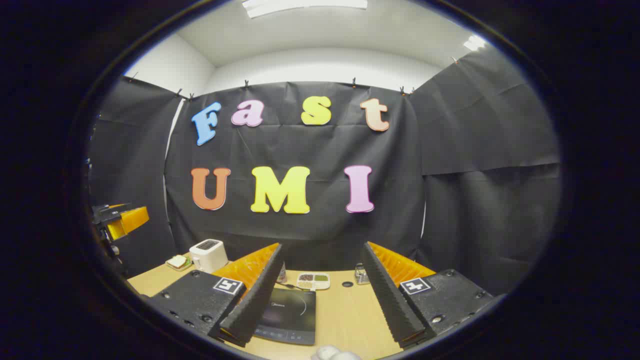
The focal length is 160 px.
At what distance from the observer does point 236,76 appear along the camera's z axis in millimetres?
1039

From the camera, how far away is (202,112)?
91.5 centimetres

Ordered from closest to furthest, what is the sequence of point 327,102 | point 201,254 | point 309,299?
point 309,299
point 201,254
point 327,102

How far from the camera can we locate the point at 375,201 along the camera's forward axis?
2.863 ft

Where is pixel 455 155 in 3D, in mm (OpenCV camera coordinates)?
(655, -155, 563)

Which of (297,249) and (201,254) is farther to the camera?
(297,249)

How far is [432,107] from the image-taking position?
697 mm

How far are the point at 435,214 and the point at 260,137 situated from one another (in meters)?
1.150

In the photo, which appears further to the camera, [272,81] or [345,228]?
[272,81]

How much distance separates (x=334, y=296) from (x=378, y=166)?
0.782 meters

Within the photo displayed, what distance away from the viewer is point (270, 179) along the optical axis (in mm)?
884

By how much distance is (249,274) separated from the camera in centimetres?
8.6

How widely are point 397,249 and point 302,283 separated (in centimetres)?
60.5

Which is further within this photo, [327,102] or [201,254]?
[327,102]

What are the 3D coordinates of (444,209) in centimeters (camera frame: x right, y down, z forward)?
(64.6, 15.6, 64.9)

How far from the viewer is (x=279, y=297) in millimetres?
466

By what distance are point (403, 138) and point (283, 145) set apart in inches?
29.43

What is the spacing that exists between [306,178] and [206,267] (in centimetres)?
78.5

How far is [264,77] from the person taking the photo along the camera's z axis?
40.99 inches

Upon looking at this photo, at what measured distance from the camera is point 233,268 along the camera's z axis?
8.9cm

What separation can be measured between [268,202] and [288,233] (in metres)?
0.230

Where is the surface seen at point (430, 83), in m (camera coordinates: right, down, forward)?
(0.709, -0.731, 0.652)

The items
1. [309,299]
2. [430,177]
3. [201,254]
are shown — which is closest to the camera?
[309,299]
